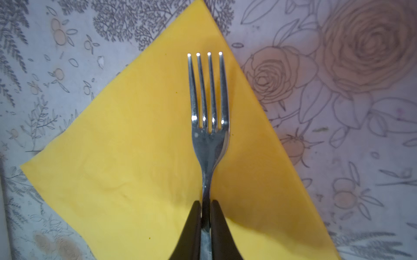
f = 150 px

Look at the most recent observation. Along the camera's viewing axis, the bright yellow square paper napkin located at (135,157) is 10.5 cm out.
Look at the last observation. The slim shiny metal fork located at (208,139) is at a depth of 8.4 cm.
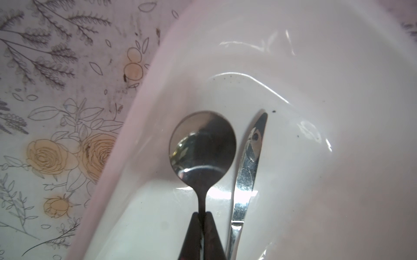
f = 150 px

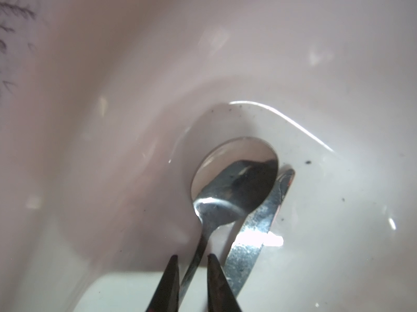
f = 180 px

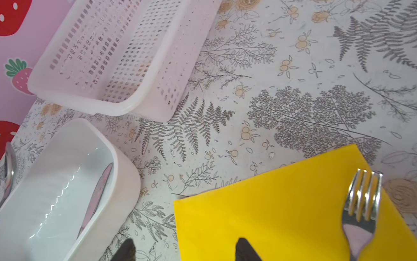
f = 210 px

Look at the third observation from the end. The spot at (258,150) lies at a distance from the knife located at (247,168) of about 1.7 cm.
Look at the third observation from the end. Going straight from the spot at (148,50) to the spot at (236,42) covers 6.1 cm.
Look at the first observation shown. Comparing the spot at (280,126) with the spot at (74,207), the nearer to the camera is the spot at (280,126).
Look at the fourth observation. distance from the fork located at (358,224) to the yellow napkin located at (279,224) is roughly 6.2 cm
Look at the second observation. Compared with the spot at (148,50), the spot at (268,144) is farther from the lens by 2.1 cm.
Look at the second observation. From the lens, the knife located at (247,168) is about 12.3 cm away.
